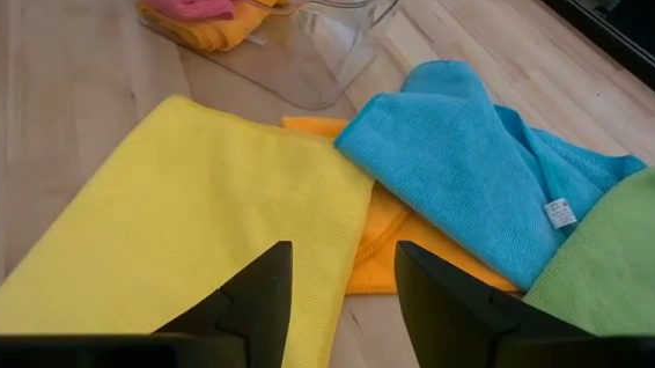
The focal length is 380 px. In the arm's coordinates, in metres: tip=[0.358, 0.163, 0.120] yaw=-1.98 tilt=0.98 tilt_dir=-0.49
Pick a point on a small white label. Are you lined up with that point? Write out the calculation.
Small white label: at (562, 218)
Where the gripper would land if lowered vertically: (308, 355)
Error right in the picture ≈ 0.201 m
Error up in the picture ≈ 0.109 m
Picture right, in the arm's axes = (cos(yaw), sin(yaw)) = (cos(-1.98), sin(-1.98)) = (-0.398, -0.917)
Picture up, in the arm's axes = (-sin(yaw), cos(yaw)) = (0.917, -0.398)
Move = error right × picture right + error up × picture up = 0.201 × (-0.398, -0.917) + 0.109 × (0.917, -0.398) = (0.020, -0.228) m
Goal = tip + move = (0.358, 0.163) + (0.020, -0.228) = (0.378, -0.065) m
Distance to move = √(0.020² + (-0.228)²) = 0.229 m
Lined up (within 0.02 m)? 0.229 ≥ 0.02, so no
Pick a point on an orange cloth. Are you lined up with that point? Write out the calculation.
Orange cloth: at (395, 223)
Where the gripper would land if lowered vertically: (308, 355)
Error right in the picture ≈ 0.061 m
Error up in the picture ≈ 0.092 m
Picture right, in the arm's axes = (cos(yaw), sin(yaw)) = (cos(-1.98), sin(-1.98)) = (-0.398, -0.917)
Picture up, in the arm's axes = (-sin(yaw), cos(yaw)) = (0.917, -0.398)
Move = error right × picture right + error up × picture up = 0.061 × (-0.398, -0.917) + 0.092 × (0.917, -0.398) = (0.060, -0.093) m
Goal = tip + move = (0.358, 0.163) + (0.060, -0.093) = (0.418, 0.070) m
Distance to move = √(0.060² + (-0.093)²) = 0.111 m
Lined up (within 0.02 m)? 0.111 ≥ 0.02, so no
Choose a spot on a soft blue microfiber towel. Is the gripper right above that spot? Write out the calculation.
Soft blue microfiber towel: at (477, 169)
Where the gripper would land if lowered vertically: (308, 355)
Error right in the picture ≈ 0.124 m
Error up in the picture ≈ 0.132 m
Picture right, in the arm's axes = (cos(yaw), sin(yaw)) = (cos(-1.98), sin(-1.98)) = (-0.398, -0.917)
Picture up, in the arm's axes = (-sin(yaw), cos(yaw)) = (0.917, -0.398)
Move = error right × picture right + error up × picture up = 0.124 × (-0.398, -0.917) + 0.132 × (0.917, -0.398) = (0.072, -0.166) m
Goal = tip + move = (0.358, 0.163) + (0.072, -0.166) = (0.430, -0.003) m
Distance to move = √(0.072² + (-0.166)²) = 0.181 m
Lined up (within 0.02 m)? 0.181 ≥ 0.02, so no
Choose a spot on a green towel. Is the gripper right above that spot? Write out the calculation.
Green towel: at (611, 286)
Where the gripper would land if lowered vertically: (308, 355)
Error right in the picture ≈ 0.216 m
Error up in the picture ≈ 0.052 m
Picture right, in the arm's axes = (cos(yaw), sin(yaw)) = (cos(-1.98), sin(-1.98)) = (-0.398, -0.917)
Picture up, in the arm's axes = (-sin(yaw), cos(yaw)) = (0.917, -0.398)
Move = error right × picture right + error up × picture up = 0.216 × (-0.398, -0.917) + 0.052 × (0.917, -0.398) = (-0.038, -0.219) m
Goal = tip + move = (0.358, 0.163) + (-0.038, -0.219) = (0.320, -0.056) m
Distance to move = √((-0.038)² + (-0.219)²) = 0.222 m
Lined up (within 0.02 m)? 0.222 ≥ 0.02, so no
